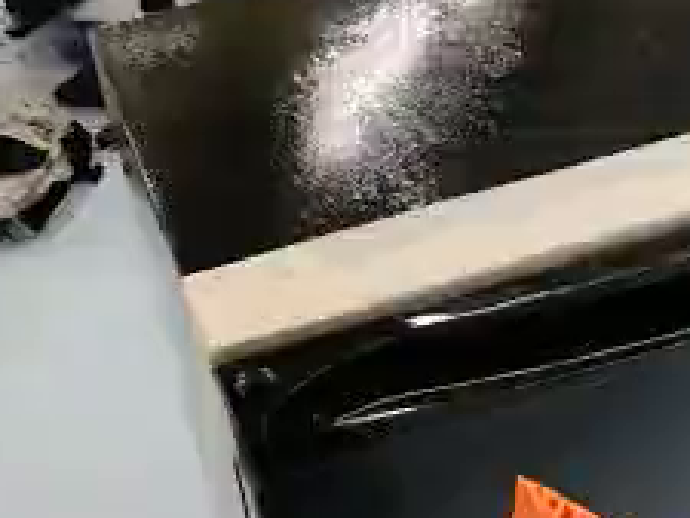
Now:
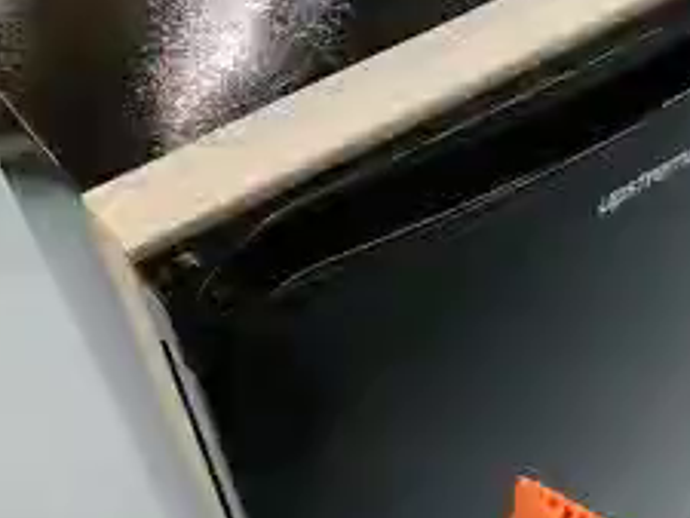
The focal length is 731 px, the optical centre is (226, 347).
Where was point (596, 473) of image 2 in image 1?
out of view
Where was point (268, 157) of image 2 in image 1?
[367, 280]
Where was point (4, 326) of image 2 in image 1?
[111, 320]
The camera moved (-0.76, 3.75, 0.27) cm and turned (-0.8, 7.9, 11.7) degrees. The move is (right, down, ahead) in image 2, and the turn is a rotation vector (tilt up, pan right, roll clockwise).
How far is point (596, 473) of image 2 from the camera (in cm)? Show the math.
Match in image 1: out of view, so can't triangulate
Estimated depth ~ 53.1 cm
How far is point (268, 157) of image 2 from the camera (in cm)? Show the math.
Match in image 1: (367, 280)
Lens distortion: small
Corrected for the turn = (367, 280) rotated by (0.8, -7.9, -11.7) degrees = (248, 254)
Shift in y = 254 - 157 = 97 px
Pixels from centre = 254 - 347 = -93 px
Depth = (focal length * move down - pixels from centre * move ahead) / shift = (731 * 3.75 - (-93) * 0.27) / 97 = (2741.25 - (-25.11)) / 97 = 2766.36 / 97 = 28.5 cm
